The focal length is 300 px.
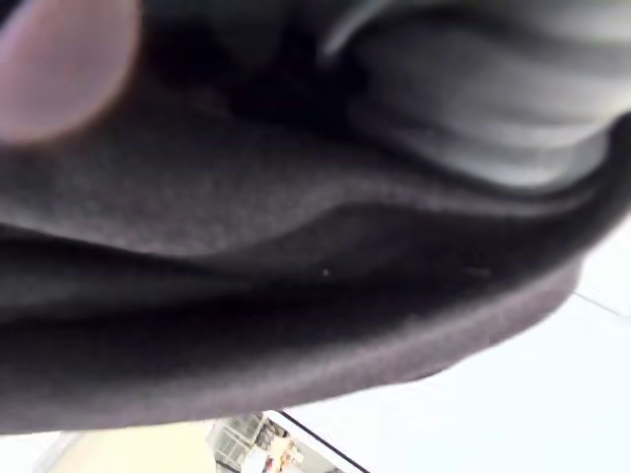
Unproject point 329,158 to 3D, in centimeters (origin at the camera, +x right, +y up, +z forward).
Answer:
(0.2, 1.9, 6.3)

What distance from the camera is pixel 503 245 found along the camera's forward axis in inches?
3.02

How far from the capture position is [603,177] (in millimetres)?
79

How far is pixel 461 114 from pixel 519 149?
0.064ft

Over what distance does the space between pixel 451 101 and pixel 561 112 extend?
0.028m

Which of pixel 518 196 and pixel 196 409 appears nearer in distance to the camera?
pixel 196 409

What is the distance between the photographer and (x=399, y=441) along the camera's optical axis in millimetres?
542

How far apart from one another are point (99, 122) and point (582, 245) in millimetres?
120

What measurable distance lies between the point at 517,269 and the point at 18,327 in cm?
10.5

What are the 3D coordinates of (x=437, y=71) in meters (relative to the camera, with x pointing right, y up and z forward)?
(0.024, 0.036, 0.061)

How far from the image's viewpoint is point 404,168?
6.8cm

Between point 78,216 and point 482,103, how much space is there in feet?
0.275

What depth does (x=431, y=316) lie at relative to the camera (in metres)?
0.069

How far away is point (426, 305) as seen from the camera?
6.9cm

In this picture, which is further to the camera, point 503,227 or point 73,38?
point 503,227

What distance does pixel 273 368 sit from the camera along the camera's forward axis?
0.199 ft

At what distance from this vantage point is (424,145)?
0.223 feet

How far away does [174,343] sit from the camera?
0.055 m

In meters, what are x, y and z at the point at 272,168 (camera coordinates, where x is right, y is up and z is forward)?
(-0.010, 0.016, 0.060)

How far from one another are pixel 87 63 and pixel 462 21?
0.074 meters

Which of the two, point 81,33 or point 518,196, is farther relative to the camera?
point 518,196
